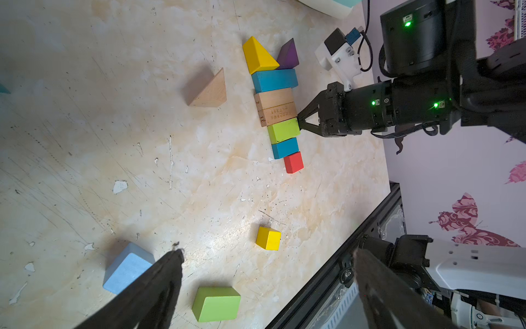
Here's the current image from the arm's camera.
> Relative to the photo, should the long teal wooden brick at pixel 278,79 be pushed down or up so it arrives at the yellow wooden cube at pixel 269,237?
down
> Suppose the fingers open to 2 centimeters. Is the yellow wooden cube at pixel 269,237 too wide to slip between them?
yes
